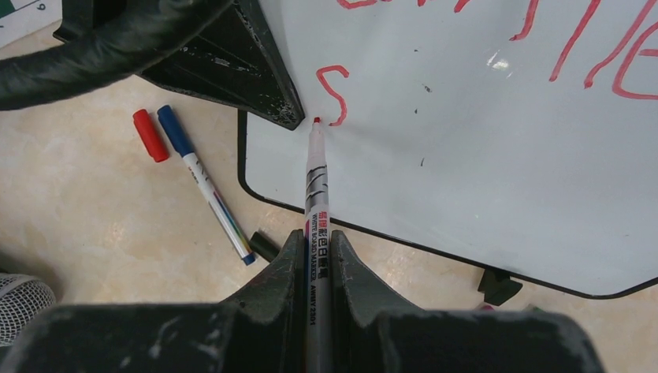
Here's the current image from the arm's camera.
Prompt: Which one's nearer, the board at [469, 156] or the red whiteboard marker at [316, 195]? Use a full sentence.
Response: Measured from the camera, the closer of the board at [469, 156] and the red whiteboard marker at [316, 195] is the red whiteboard marker.

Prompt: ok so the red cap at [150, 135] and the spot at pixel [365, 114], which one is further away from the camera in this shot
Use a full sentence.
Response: Comparing how far the red cap at [150, 135] and the spot at pixel [365, 114] are from the camera, the farther is the red cap at [150, 135].

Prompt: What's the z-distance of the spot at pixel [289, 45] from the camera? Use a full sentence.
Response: The camera depth at the spot at pixel [289, 45] is 168 mm.

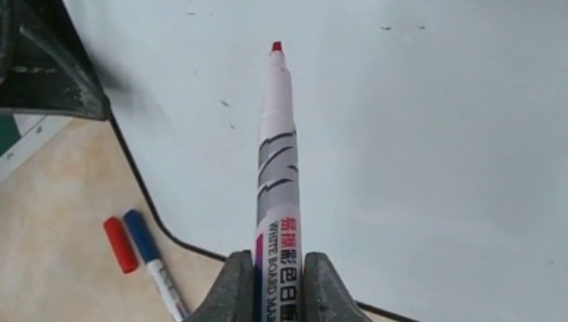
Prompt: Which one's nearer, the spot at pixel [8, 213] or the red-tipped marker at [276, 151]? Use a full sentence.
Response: Measured from the camera, the closer of the spot at pixel [8, 213] and the red-tipped marker at [276, 151] is the red-tipped marker at [276, 151].

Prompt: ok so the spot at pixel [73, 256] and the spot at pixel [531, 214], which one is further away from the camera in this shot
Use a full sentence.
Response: Comparing how far the spot at pixel [73, 256] and the spot at pixel [531, 214] are from the camera, the farther is the spot at pixel [73, 256].

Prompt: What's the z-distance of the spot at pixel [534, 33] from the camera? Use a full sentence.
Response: The camera depth at the spot at pixel [534, 33] is 196 mm.

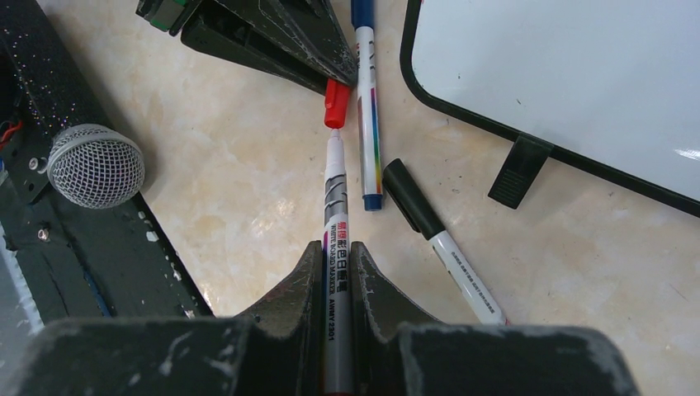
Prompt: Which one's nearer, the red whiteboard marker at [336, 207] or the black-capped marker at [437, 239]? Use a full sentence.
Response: Measured from the camera, the closer of the red whiteboard marker at [336, 207] and the black-capped marker at [437, 239] is the red whiteboard marker.

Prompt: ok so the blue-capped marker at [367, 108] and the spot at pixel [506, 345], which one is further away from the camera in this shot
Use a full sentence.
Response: Comparing how far the blue-capped marker at [367, 108] and the spot at pixel [506, 345] are from the camera, the farther is the blue-capped marker at [367, 108].

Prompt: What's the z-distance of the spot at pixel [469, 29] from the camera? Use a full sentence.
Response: The camera depth at the spot at pixel [469, 29] is 135 mm.

